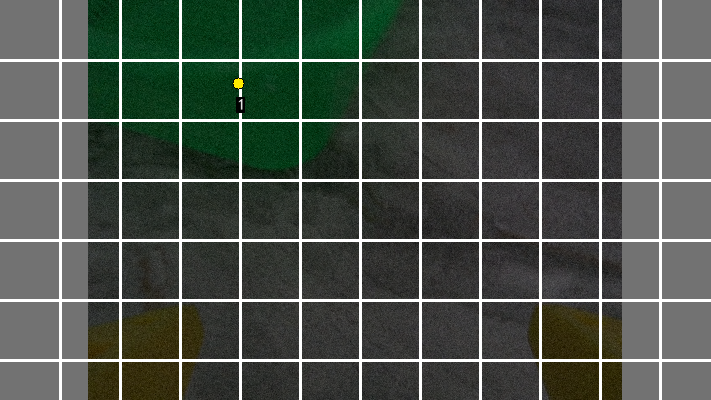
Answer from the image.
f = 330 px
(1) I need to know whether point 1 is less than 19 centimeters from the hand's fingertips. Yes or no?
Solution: Yes.
